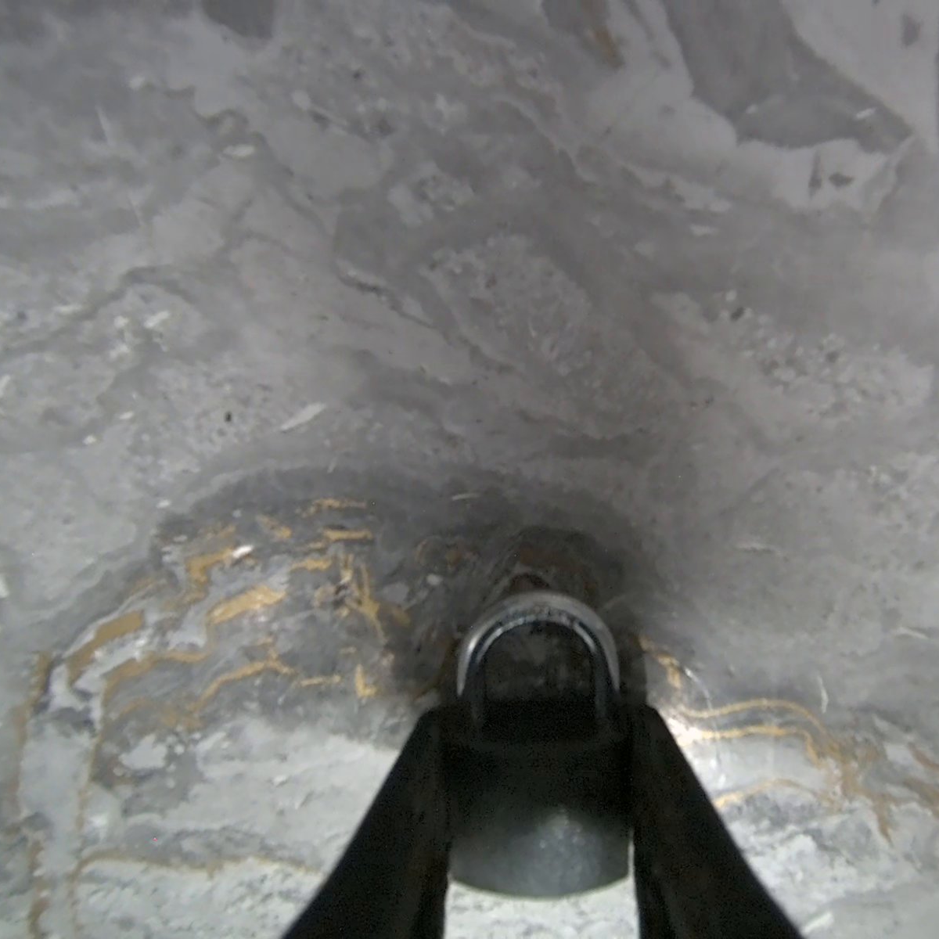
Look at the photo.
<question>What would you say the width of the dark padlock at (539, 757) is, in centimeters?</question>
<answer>Best guess: 2.9 centimeters.</answer>
